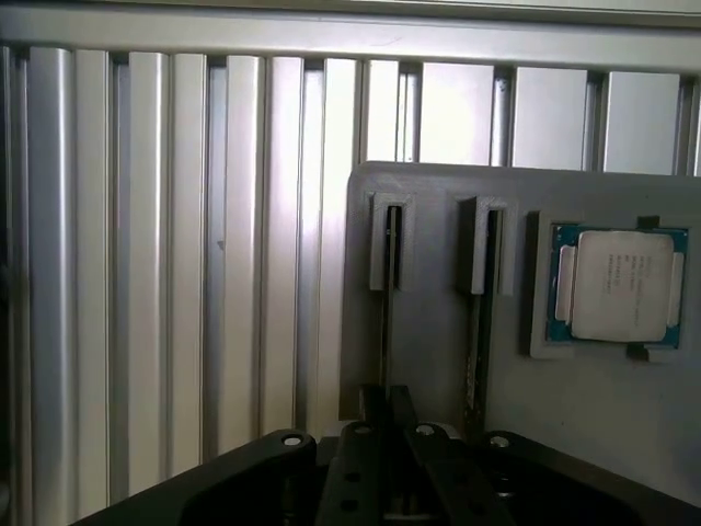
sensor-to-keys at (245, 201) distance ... Not visible.
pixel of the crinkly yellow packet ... Not visible.
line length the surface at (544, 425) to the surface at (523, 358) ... 3.0 cm.
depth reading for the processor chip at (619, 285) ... 16.2 cm.
